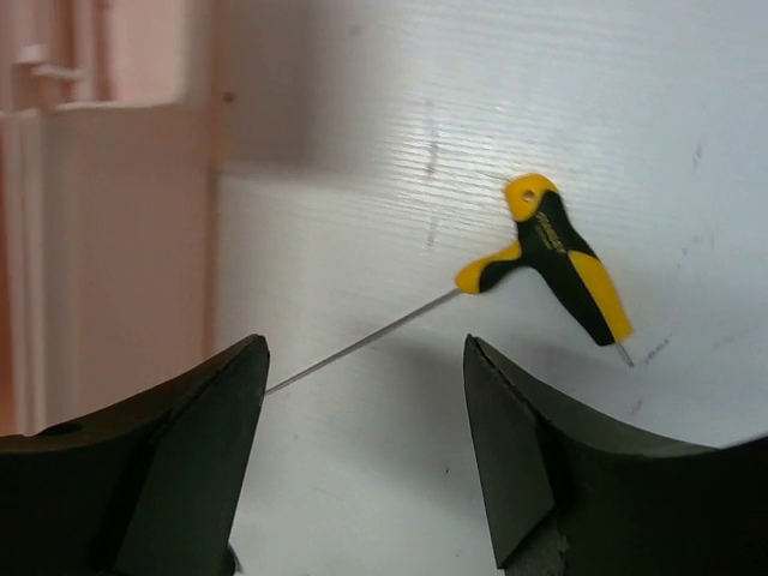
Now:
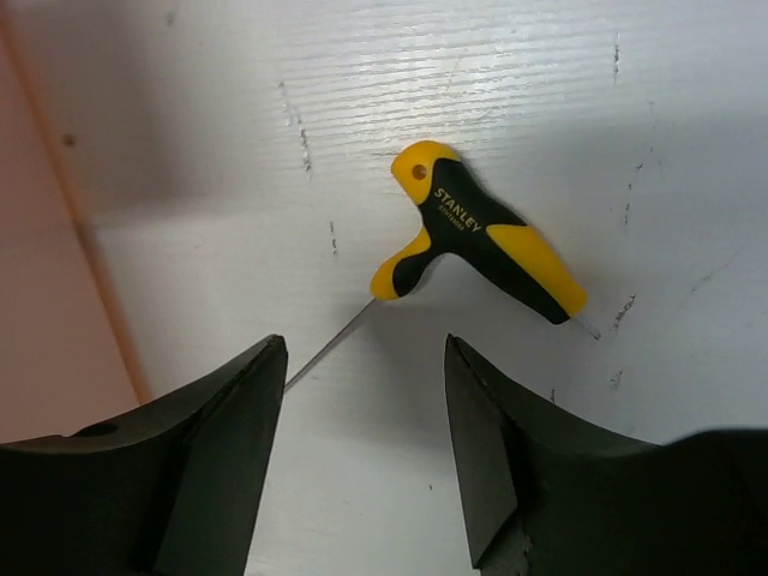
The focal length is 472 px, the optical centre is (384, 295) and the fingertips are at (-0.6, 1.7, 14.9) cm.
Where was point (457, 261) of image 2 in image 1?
[534, 275]
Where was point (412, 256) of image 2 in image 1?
[501, 261]
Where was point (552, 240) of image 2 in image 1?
[613, 278]
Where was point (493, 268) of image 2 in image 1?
[564, 287]
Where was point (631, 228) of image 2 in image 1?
[678, 284]
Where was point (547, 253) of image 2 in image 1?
[609, 286]
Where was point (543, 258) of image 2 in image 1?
[604, 289]
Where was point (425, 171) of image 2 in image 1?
[533, 196]
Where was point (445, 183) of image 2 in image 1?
[547, 209]
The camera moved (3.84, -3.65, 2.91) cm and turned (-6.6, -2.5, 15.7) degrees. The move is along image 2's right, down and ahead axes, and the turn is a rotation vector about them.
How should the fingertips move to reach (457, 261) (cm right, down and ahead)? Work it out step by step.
Same point in image 1: (534, 275)
Lens distortion: small
With the camera's turn undone = (534, 275) rotated by (6.6, 2.5, -15.7) degrees = (541, 176)
Shift in y = 176 − 261 = -85 px
Pixels from centre = 176 − 295 = -119 px
Depth = (focal length × move down − pixels from centre × move ahead) ÷ shift = (472 × (-3.65) − (-119) × 2.91) ÷ (-85) = (-1722.8 − (-346.29)) ÷ (-85) = -1376.51 ÷ (-85) = 16.2 cm
Right of the camera = (x − centre x) × depth ÷ focal length = (457 − 384) × 16.2 ÷ 472 = 2.5 cm
Down from the camera = (y − centre y) × depth ÷ focal length = (261 − 295) × 16.2 ÷ 472 = -1.2 cm
Offset = (right, down, depth) − fingertips = (2.5, -1.2, 16.2) − (-0.6, 1.7, 14.9) = (3.1, -2.9, 1.3) cm
Between the fingers? no
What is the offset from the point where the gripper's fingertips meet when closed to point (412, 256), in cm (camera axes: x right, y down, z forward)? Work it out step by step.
Same point in image 1: (501, 261)
Lens distortion: small
With the camera's turn undone = (501, 261) rotated by (6.6, 2.5, -15.7) degrees = (504, 171)
Shift in x = 504 − 412 = 92 px
Pixels from centre = 504 − 384 = 120 px
Depth = (focal length × move right − pixels from centre × move ahead) ÷ shift = (472 × 3.84 − 120 × 2.91) ÷ 92 = (1812.48 − 349.2) ÷ 92 = 1463.28 ÷ 92 = 15.9 cm
Right of the camera = (x − centre x) × depth ÷ focal length = (412 − 384) × 15.9 ÷ 472 = 0.9 cm
Down from the camera = (y − centre y) × depth ÷ focal length = (256 − 295) × 15.9 ÷ 472 = -1.3 cm
Offset = (right, down, depth) − fingertips = (0.9, -1.3, 15.9) − (-0.6, 1.7, 14.9) = (1.5, -3.0, 1.0) cm
Between the fingers? no
